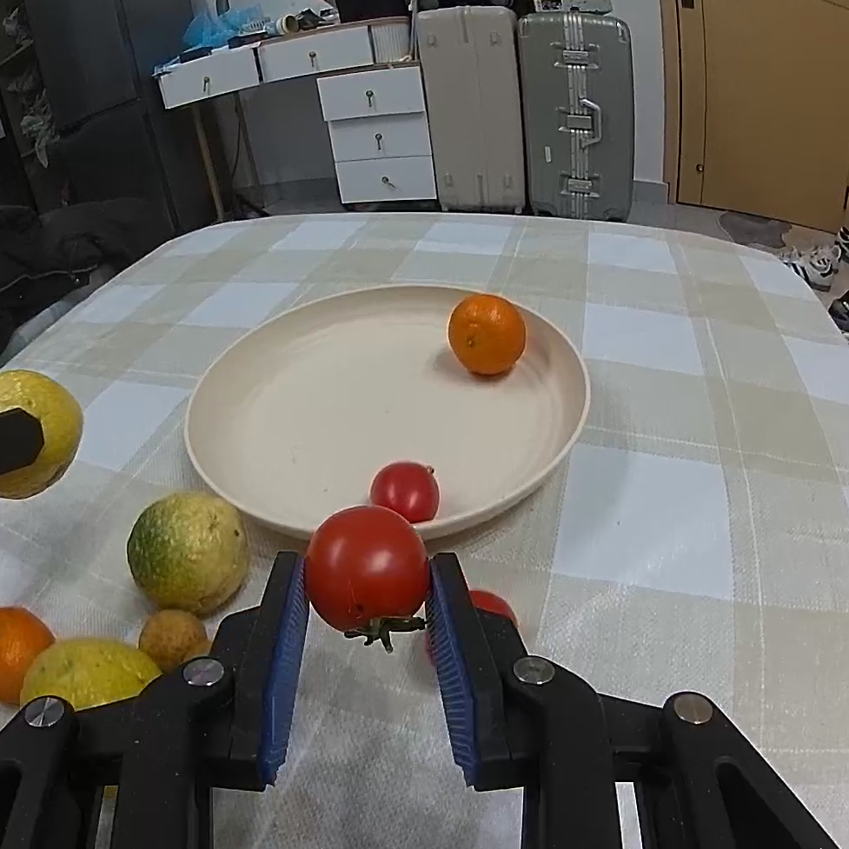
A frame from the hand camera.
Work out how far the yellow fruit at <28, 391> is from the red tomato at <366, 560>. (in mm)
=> 134 millimeters
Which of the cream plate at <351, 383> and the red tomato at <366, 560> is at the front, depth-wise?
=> the red tomato
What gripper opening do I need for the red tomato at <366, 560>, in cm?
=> 2.7 centimeters
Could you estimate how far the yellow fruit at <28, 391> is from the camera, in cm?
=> 15.9 centimeters
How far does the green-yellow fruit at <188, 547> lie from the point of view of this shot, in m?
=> 0.172 meters
